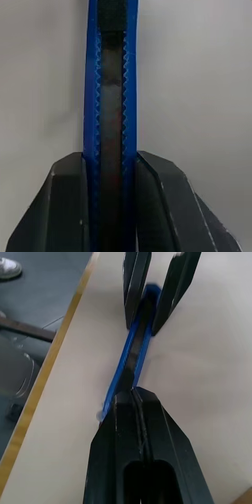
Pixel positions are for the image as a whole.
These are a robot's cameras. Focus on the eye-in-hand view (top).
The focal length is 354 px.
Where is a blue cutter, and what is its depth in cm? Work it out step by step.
Pixel: (111, 128)
Endpoints: (83, 127), (136, 128)
Apparent size = √((136 - 83)² + (128 - 127)²) = 53 px
Physical size ≈ 1.5 cm
Depth = focal length × physical size / apparent size = 354 × 1.5 / 53 = 10.0 cm
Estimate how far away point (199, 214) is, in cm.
6.8
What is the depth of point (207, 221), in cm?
6.7
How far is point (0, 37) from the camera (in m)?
0.127
